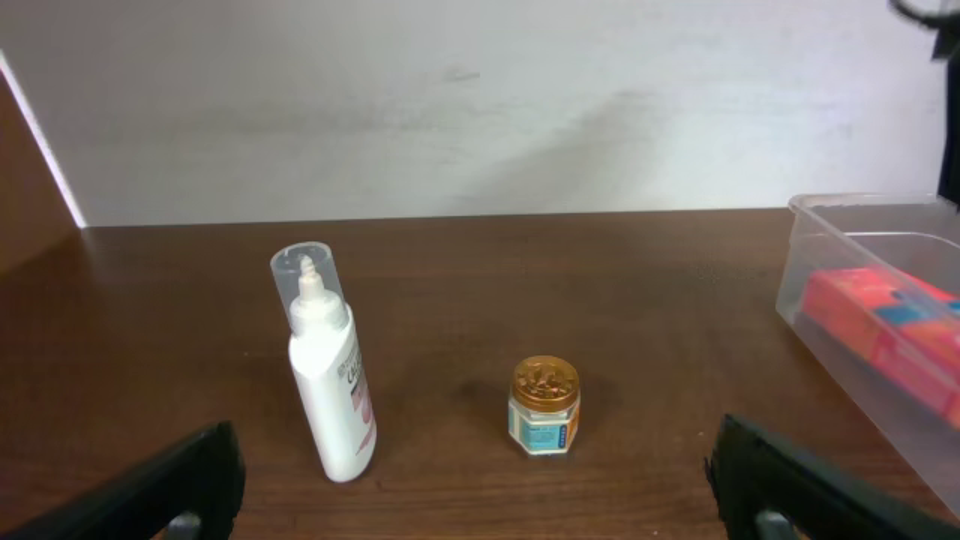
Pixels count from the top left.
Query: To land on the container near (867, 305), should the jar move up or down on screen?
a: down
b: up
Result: b
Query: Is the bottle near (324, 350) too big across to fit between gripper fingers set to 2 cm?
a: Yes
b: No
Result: a
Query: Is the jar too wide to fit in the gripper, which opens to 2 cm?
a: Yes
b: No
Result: a
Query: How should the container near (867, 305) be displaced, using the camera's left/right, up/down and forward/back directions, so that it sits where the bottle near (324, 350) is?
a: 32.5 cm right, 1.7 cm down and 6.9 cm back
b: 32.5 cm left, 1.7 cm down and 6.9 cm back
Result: b
